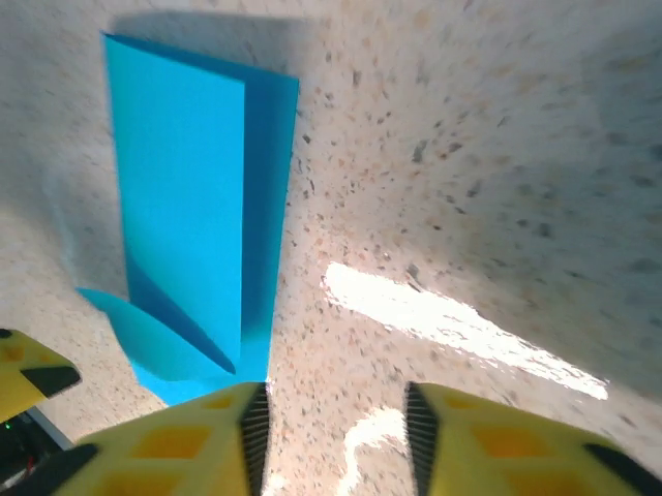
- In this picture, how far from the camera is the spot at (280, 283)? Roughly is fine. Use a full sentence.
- The range from the camera to the spot at (280, 283) is 144mm.
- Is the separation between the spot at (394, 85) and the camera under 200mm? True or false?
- true
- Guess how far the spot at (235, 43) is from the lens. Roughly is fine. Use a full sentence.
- The distance from the camera to the spot at (235, 43) comes out to 122mm.
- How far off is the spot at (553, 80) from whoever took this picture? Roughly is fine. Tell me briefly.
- From the lens, the spot at (553, 80) is about 79mm away.
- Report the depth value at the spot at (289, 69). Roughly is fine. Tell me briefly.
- The spot at (289, 69) lies at roughly 114mm from the camera.
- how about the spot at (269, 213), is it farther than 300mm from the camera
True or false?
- false
